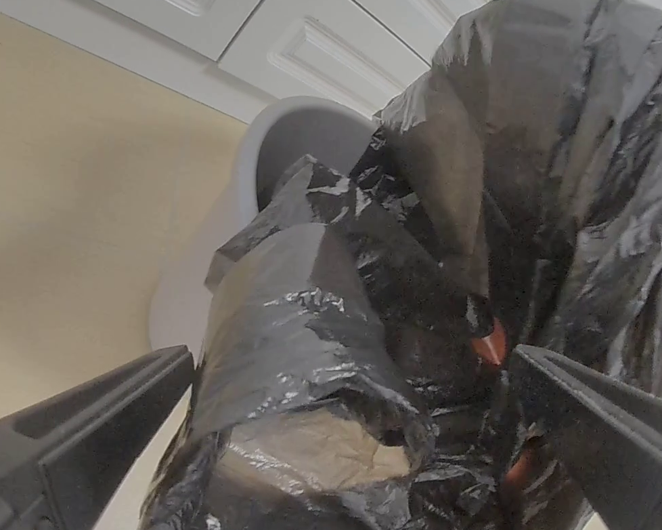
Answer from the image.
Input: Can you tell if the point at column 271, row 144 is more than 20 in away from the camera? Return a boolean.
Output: false
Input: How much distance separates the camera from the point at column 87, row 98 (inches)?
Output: Close to 13.7 in.
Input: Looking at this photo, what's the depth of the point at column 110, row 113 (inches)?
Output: Maybe 14.4 in.
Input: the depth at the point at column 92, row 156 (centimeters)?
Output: That's 33.7 cm.
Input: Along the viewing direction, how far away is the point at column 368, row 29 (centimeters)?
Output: About 38.8 cm from the camera.
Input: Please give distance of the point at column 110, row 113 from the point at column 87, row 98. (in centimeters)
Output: Around 3.5 cm.
